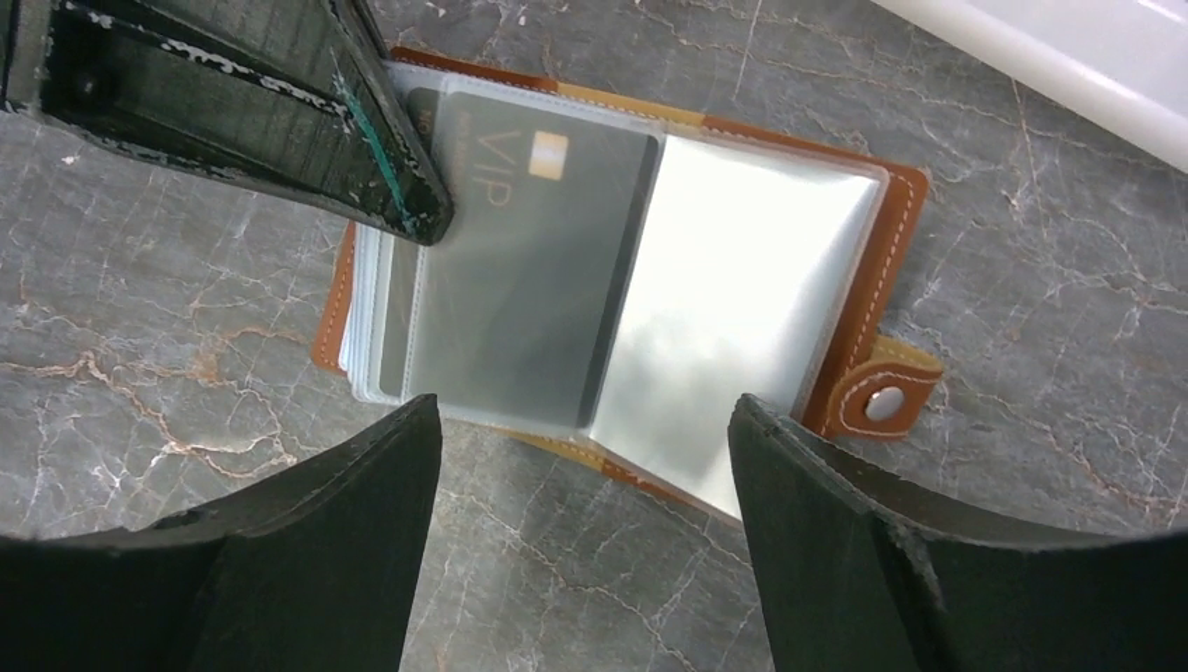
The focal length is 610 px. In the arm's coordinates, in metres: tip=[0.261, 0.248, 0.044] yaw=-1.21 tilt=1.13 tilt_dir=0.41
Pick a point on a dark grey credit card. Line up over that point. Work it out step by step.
Dark grey credit card: pixel (551, 171)
Going straight down, the gripper lands at: (593, 416)
Offset right in the picture ≈ -0.008 m
Offset up in the picture ≈ 0.059 m
Picture right, in the arm's axes = (cos(yaw), sin(yaw)) = (cos(-1.21), sin(-1.21)) = (0.353, -0.936)
Picture up, in the arm's axes = (-sin(yaw), cos(yaw)) = (0.936, 0.353)
Move = offset right × picture right + offset up × picture up = -0.008 × (0.353, -0.936) + 0.059 × (0.936, 0.353) = (0.052, 0.028) m
New position = tip + move = (0.261, 0.248) + (0.052, 0.028) = (0.313, 0.276) m
Length of the move = √(0.052² + 0.028²) = 0.059 m
Lined up to begin with (within 0.02 m)? 0.059 ≥ 0.02, so no
